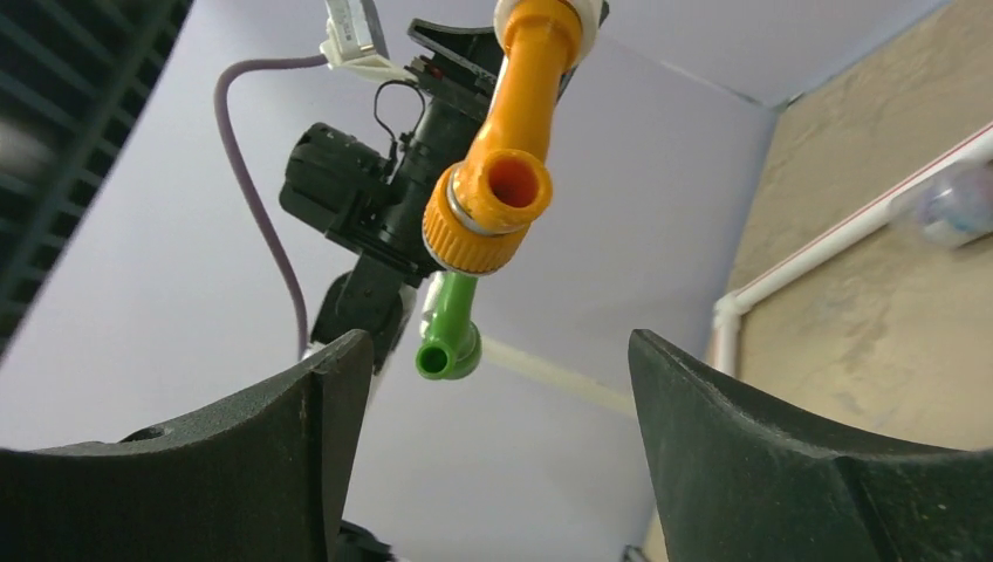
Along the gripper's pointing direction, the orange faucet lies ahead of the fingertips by 0.100 m.
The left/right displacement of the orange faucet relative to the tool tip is 0.016 m to the right.
